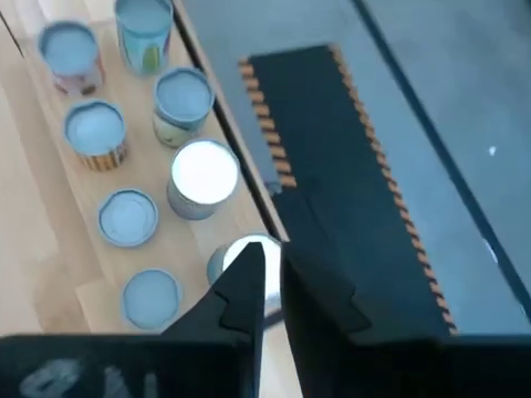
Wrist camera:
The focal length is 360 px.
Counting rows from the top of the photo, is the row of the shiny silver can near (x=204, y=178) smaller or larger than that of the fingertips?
smaller
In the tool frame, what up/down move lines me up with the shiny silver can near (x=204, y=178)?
down 0.050 m
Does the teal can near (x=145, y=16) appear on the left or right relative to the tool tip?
left
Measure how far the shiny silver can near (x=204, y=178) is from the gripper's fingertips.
around 0.244 m
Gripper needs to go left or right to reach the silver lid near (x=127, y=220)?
left
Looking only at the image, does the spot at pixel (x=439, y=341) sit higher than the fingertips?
no
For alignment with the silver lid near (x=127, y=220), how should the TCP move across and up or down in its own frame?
left 0.124 m and down 0.106 m
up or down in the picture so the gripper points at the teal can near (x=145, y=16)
up
